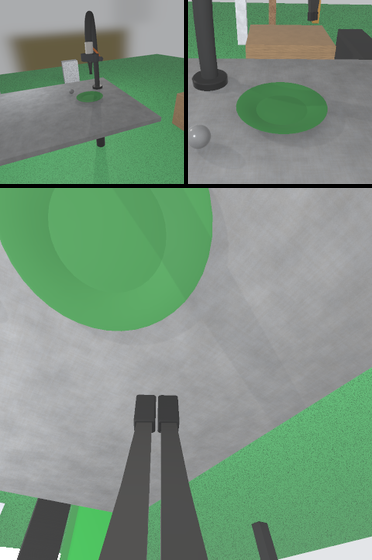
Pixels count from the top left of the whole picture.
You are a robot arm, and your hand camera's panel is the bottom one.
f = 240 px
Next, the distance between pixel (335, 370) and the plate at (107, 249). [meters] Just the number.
0.362

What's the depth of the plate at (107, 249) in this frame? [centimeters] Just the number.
23.9

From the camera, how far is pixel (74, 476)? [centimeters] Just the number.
56.6

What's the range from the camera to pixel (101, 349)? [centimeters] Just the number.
32.5

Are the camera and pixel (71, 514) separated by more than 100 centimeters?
Yes

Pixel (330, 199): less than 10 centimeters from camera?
No

